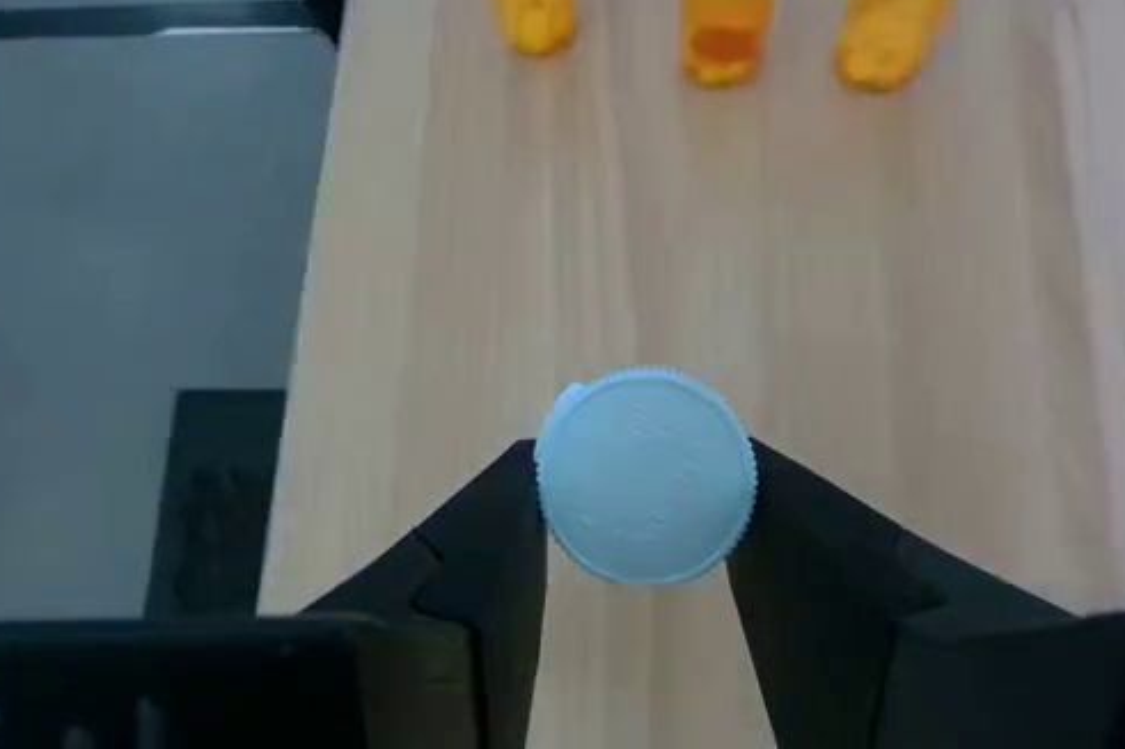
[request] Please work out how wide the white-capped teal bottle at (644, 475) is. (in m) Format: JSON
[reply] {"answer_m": 0.026}
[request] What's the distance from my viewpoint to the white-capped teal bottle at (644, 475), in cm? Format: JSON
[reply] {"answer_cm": 8.6}
